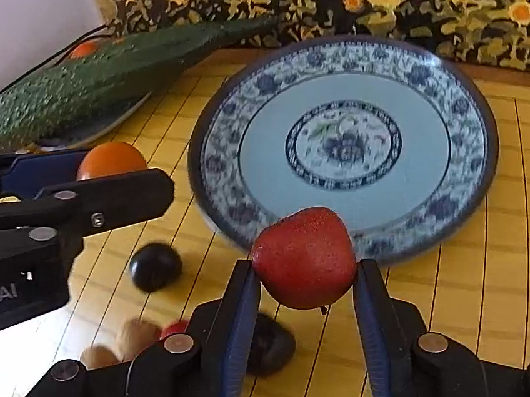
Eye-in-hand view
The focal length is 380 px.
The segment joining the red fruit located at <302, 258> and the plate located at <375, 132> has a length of 13.6 cm.
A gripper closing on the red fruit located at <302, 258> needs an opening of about 2.9 cm.
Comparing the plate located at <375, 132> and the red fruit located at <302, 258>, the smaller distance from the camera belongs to the red fruit.
